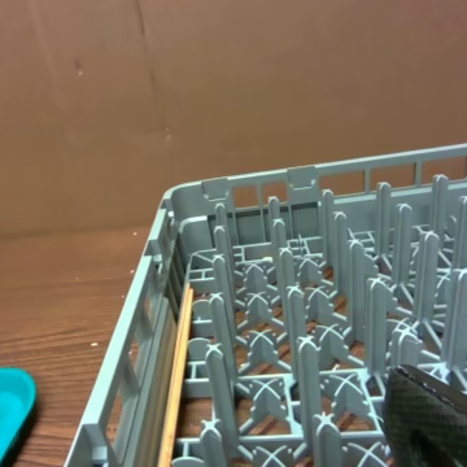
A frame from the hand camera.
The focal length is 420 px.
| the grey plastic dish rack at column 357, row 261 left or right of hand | right |
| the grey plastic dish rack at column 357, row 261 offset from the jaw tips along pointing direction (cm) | 24.0 |
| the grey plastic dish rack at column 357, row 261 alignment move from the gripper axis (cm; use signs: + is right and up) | (14.5, -9.8) |
